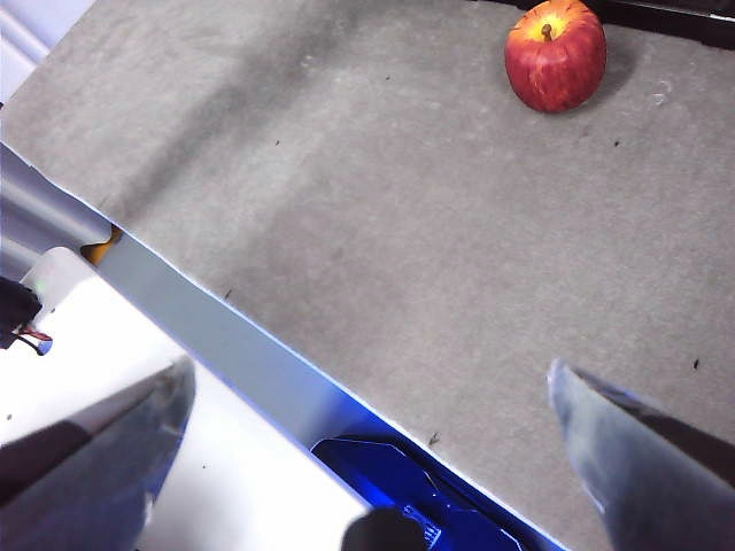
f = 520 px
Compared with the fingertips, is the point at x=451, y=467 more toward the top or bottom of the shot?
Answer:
bottom
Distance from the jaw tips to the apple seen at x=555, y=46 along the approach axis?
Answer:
26.9 centimetres
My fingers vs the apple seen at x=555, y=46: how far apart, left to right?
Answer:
12.2 centimetres right
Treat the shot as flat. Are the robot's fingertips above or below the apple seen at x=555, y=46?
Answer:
below
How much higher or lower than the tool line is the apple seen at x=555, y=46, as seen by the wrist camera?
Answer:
8.9 centimetres up
